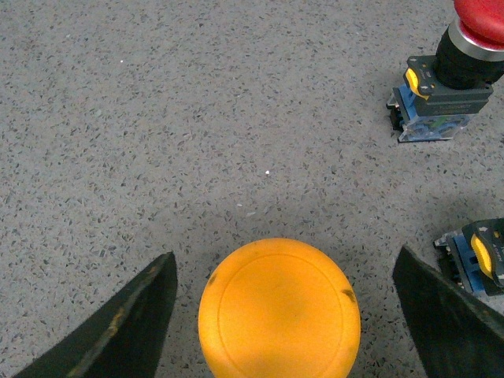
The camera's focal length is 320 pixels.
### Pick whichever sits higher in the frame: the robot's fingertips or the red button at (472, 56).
The red button at (472, 56)

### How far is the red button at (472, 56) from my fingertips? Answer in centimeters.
Approx. 11.6 cm

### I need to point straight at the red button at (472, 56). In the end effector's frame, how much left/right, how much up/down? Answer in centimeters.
Right by 8.3 cm; up by 5.1 cm

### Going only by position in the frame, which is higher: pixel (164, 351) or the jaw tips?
The jaw tips

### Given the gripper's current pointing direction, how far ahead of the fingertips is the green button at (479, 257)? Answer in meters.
Approx. 0.011 m

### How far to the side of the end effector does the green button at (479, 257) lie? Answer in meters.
Right by 0.077 m

